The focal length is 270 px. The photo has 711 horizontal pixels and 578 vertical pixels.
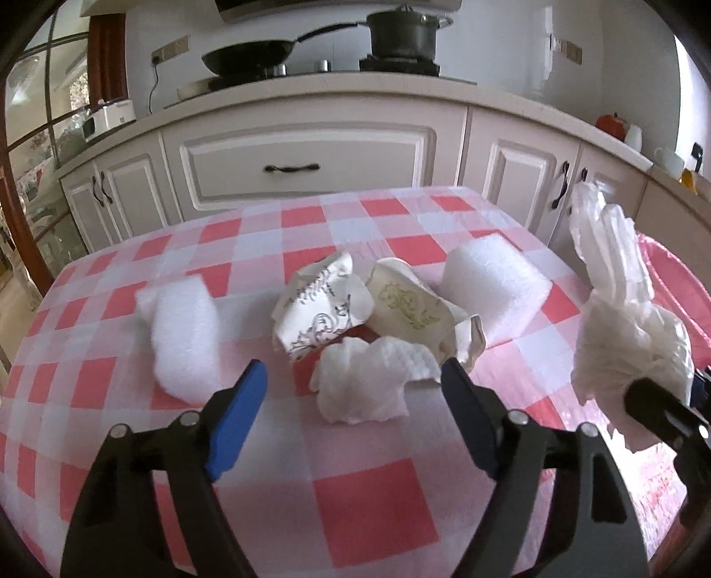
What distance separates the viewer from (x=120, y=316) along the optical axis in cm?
21.1

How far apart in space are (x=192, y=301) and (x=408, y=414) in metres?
0.16

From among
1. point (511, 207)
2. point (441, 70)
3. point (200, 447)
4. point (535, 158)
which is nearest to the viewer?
point (200, 447)

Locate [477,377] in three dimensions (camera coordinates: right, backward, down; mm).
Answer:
(86, -172, 60)

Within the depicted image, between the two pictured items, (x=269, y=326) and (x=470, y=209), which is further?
(x=470, y=209)

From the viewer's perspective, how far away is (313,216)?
348mm

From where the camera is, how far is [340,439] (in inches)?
5.65

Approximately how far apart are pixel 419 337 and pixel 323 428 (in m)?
0.08

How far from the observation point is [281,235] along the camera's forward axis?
1.023ft

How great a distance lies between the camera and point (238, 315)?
21.6 centimetres

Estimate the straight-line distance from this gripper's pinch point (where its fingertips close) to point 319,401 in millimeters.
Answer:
28

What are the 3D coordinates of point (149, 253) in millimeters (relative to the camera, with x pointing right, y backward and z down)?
(-282, -298, -54)

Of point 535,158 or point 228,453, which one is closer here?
point 228,453

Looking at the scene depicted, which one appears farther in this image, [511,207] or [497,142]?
[511,207]

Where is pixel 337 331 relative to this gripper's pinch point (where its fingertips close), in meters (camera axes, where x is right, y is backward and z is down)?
(-0.010, -0.032, -0.012)

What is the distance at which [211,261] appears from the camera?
27.7 centimetres

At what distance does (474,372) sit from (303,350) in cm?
11.9

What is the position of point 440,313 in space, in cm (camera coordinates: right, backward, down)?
(5.1, -15.6, 1.2)

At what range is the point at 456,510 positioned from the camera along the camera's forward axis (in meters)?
0.11

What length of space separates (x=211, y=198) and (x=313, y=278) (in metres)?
0.63

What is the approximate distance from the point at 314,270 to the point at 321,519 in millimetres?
149

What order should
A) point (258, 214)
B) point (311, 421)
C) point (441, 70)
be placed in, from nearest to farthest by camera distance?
1. point (311, 421)
2. point (258, 214)
3. point (441, 70)

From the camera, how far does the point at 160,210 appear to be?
2.159 feet

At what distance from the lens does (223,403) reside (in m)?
0.08

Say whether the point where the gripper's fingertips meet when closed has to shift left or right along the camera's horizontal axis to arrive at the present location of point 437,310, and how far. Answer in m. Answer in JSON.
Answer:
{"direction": "right", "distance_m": 0.050}

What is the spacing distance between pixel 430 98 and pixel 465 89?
73 mm

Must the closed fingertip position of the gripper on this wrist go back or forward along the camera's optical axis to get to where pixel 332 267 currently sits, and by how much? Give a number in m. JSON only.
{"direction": "forward", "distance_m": 0.039}
